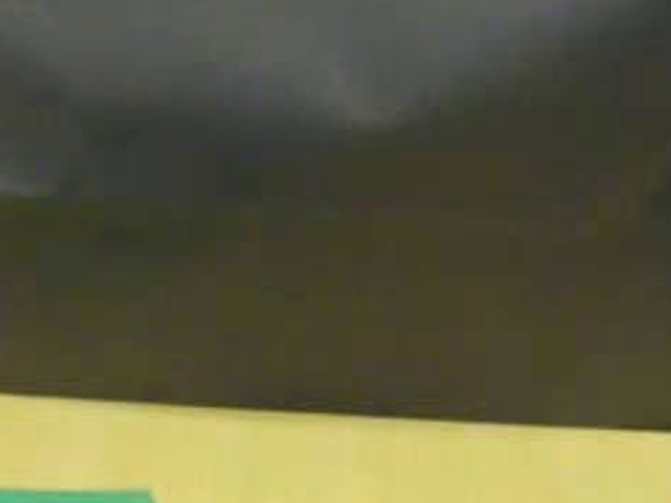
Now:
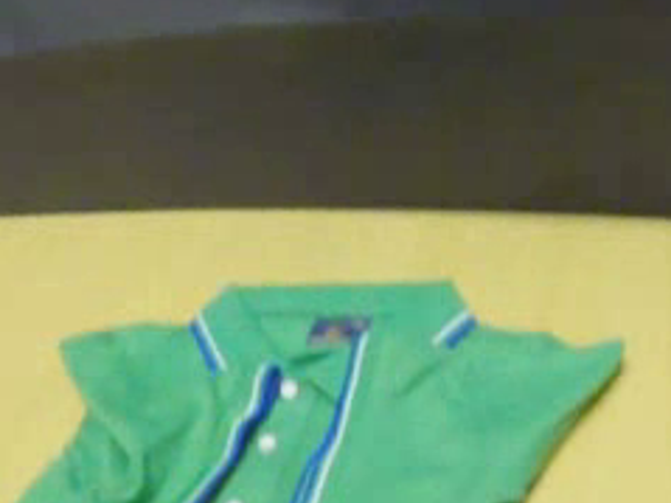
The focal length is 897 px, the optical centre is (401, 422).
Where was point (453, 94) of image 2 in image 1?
[150, 277]
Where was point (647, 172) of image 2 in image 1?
[344, 364]
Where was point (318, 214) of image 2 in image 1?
out of view
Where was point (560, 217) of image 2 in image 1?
[248, 407]
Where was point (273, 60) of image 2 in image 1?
out of view
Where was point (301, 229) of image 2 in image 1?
out of view
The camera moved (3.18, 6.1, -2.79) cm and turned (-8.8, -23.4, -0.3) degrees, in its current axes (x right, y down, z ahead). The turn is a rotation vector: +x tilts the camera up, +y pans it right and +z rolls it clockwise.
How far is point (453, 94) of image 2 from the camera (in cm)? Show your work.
In image 1: (150, 277)
Lens distortion: too large to triangulate
Depth ≈ 55.8 cm
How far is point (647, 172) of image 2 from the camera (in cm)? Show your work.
In image 1: (344, 364)
Lens distortion: too large to triangulate
Depth ≈ 57.8 cm
